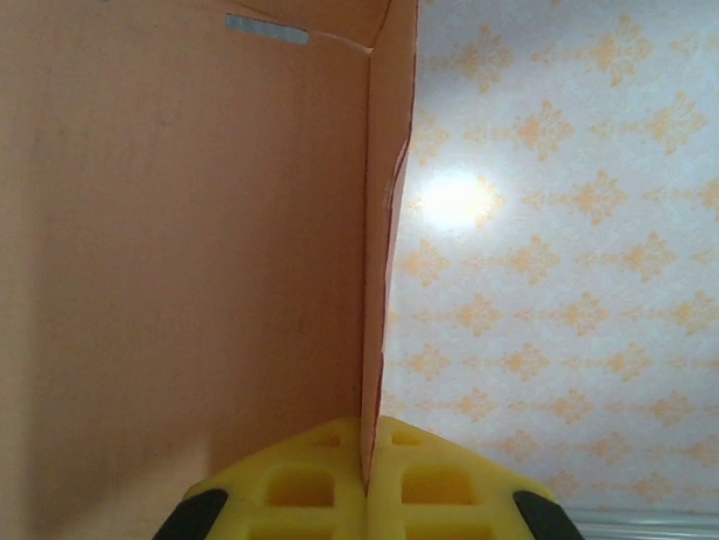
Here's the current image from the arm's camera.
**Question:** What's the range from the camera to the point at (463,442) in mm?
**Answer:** 642 millimeters

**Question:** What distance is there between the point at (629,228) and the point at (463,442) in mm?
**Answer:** 358 millimeters

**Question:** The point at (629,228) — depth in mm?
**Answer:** 479 millimeters

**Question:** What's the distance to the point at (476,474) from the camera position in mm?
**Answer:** 68 millimeters

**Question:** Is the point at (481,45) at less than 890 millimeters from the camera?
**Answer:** Yes

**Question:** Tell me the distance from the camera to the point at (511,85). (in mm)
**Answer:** 437 millimeters

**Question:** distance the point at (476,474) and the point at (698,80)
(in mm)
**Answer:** 496 millimeters

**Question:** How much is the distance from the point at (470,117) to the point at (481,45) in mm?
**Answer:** 66 millimeters

